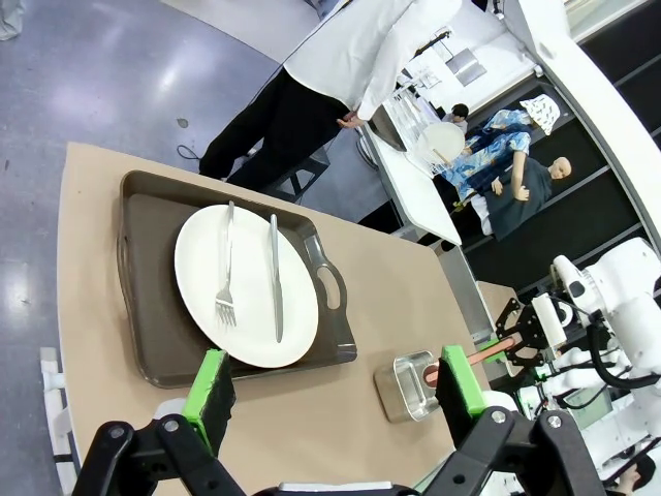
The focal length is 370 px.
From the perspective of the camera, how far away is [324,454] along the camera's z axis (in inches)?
19.45

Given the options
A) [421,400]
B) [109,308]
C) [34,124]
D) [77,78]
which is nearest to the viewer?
[109,308]

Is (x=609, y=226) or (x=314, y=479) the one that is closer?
(x=314, y=479)

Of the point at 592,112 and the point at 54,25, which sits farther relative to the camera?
the point at 592,112

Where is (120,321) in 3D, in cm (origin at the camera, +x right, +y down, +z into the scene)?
(-23.2, 7.5, 36.8)

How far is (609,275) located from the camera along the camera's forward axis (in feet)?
1.525

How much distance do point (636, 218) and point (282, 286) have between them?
4497 mm

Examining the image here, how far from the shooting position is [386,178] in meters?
1.397

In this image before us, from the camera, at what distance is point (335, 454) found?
0.508 meters

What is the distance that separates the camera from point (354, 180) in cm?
303.5

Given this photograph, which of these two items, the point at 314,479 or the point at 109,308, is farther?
the point at 314,479

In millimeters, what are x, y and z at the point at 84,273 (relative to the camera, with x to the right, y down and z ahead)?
(-273, 22, 356)

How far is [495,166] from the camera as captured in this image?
6.359ft

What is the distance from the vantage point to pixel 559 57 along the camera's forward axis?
352.2 cm

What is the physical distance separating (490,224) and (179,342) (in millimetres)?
2893

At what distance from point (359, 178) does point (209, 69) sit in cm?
154.2

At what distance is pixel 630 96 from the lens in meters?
3.027

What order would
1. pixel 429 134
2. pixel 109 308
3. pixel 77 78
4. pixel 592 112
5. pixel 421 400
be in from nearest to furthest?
1. pixel 109 308
2. pixel 421 400
3. pixel 77 78
4. pixel 429 134
5. pixel 592 112

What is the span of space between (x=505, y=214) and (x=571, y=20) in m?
2.918

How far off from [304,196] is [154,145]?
41.08 inches

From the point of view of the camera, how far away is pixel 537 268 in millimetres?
4164

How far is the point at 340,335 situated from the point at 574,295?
39.8 cm

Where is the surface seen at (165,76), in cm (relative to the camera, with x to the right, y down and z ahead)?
(-87.9, -95.0, 173.2)
